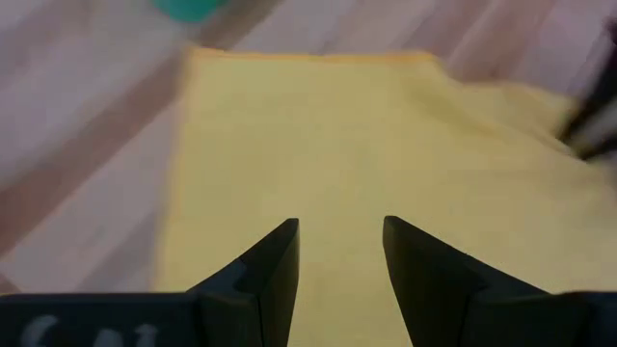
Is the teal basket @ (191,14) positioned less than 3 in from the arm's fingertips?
no
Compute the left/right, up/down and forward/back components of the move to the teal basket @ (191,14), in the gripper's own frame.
3.9 in to the left, 3.5 in up and 6.1 in forward
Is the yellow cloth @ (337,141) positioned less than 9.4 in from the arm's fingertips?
yes
